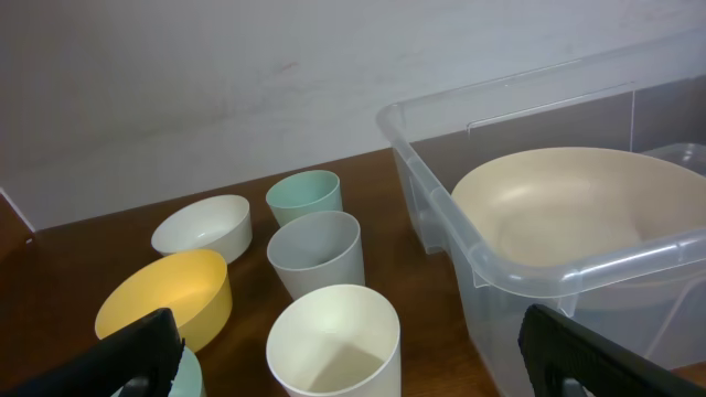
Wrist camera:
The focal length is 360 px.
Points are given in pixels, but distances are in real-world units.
Pixel column 258, row 124 lies at a distance from pixel column 276, row 70 of about 92 mm.
Pixel column 654, row 224 lies at a distance from pixel column 188, row 70 of about 599 mm.
Pixel column 502, row 145 lies at a distance from pixel column 481, row 165 of about 50 mm.
The range from the camera to pixel column 258, row 124 is 590 mm.
Pixel column 654, row 224 sits 288 mm from the camera.
